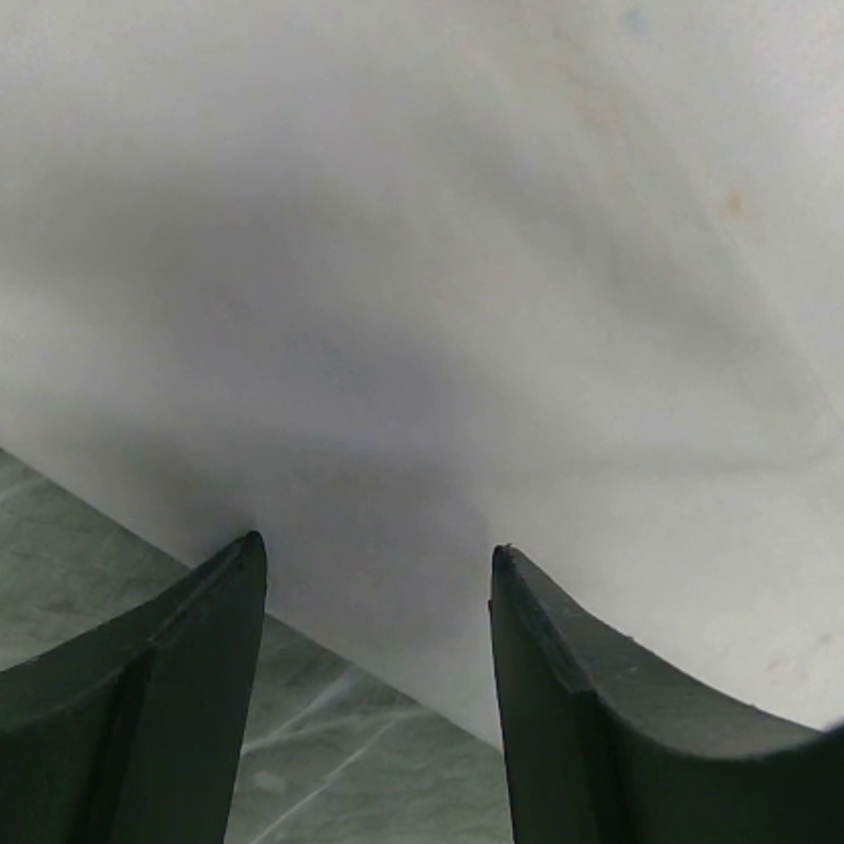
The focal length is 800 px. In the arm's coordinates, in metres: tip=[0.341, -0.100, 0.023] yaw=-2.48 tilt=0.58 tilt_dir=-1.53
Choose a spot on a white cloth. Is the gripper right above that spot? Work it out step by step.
White cloth: at (643, 279)
Spot straight below the gripper: (356, 531)
Gap right in the image ≈ 0.058 m
Gap up in the image ≈ 0.047 m
Image right, in the arm's axes = (cos(yaw), sin(yaw)) = (cos(-2.48), sin(-2.48)) = (-0.789, -0.614)
Image up, in the arm's axes = (-sin(yaw), cos(yaw)) = (0.614, -0.789)
Move = gap right * image right + gap up * image up = 0.058 * (-0.789, -0.614) + 0.047 * (0.614, -0.789) = (-0.017, -0.073) m
New position = tip + move = (0.341, -0.100) + (-0.017, -0.073) = (0.324, -0.173) m
Length of the move = sqrt((-0.017)^2 + (-0.073)^2) = 0.075 m
Lined up (within 0.02 m)? 0.075 >= 0.02, so no
